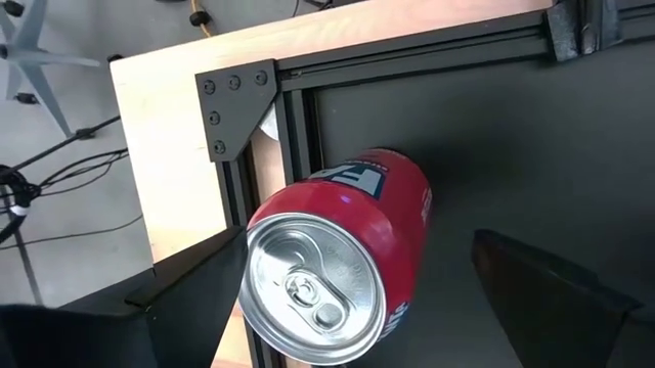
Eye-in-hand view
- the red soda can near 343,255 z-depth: 0.098 m
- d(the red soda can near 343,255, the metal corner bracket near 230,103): 0.153 m
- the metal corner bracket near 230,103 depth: 0.213 m
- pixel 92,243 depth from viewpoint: 1.505 m
